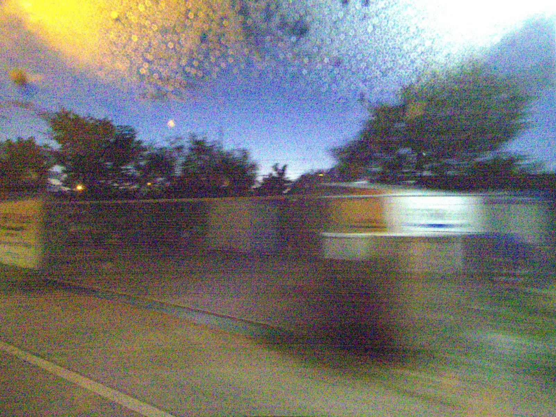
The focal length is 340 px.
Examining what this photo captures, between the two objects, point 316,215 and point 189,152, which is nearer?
point 316,215

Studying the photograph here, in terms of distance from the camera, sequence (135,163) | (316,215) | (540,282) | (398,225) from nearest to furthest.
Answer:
(316,215) → (398,225) → (540,282) → (135,163)

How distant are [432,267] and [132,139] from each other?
28859 millimetres

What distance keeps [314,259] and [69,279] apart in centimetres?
708

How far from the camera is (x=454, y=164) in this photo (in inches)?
553

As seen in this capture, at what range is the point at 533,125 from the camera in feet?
41.5

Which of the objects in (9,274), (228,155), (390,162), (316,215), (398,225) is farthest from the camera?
(228,155)

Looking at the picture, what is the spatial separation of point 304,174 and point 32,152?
92.9 ft

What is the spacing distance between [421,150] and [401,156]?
2217mm

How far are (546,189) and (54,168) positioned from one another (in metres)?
43.4

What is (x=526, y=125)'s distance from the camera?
12.6m

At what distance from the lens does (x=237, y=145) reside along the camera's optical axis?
21.0 m

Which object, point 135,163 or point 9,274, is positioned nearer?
point 9,274

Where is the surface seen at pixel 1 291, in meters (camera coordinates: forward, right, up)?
(6.95, -5.64, -1.64)

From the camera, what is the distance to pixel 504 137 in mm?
13016

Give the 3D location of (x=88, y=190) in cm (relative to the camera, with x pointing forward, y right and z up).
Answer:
(2802, -1555, 136)

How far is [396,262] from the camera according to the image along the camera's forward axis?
3.80 meters

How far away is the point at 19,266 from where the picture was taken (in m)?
8.62

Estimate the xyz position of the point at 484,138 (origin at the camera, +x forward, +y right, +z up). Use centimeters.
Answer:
(1488, 899, 291)

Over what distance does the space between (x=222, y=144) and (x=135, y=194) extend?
28.4 ft

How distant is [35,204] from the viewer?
837cm

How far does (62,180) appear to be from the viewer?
28.8 meters

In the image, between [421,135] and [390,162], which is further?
[390,162]
